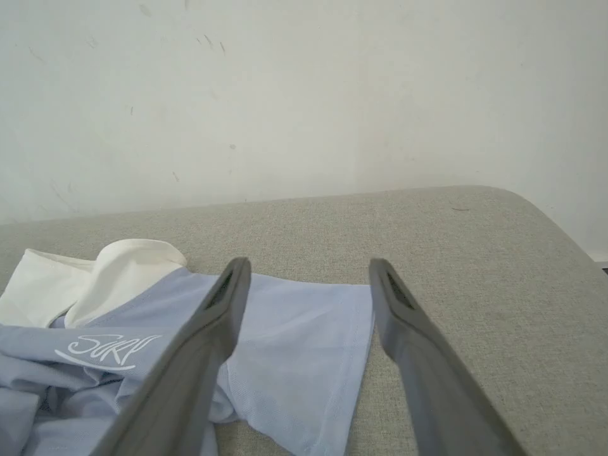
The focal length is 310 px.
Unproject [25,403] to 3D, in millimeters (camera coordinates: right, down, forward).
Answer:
(-179, 113, 196)

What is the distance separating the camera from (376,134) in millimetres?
527

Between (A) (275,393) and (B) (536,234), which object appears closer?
(A) (275,393)

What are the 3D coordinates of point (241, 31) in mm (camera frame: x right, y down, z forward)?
(-90, -281, 442)

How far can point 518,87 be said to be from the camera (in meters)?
0.470

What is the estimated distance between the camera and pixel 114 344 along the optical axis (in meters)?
0.215

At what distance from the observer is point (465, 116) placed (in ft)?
1.644

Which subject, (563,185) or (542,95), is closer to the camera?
(542,95)

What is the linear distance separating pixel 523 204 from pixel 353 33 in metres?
0.335

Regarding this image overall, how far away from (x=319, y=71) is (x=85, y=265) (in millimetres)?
404

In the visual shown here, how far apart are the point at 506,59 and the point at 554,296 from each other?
365 mm

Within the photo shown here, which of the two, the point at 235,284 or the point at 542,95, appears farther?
the point at 542,95

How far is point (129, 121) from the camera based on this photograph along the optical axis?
20.94 inches

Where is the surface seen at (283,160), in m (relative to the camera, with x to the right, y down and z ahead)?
(-0.038, -0.121, 0.565)

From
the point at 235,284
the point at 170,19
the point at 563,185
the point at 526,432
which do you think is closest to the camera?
the point at 235,284

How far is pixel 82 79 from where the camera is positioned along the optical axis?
49.2cm

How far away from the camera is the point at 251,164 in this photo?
0.572 m

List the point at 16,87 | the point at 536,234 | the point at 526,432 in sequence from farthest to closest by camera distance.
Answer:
the point at 16,87, the point at 536,234, the point at 526,432

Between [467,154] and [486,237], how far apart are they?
0.829 feet

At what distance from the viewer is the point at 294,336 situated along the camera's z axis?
0.812ft

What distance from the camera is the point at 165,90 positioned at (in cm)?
49.8

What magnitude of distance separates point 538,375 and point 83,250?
49.0cm

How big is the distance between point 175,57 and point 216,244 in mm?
305
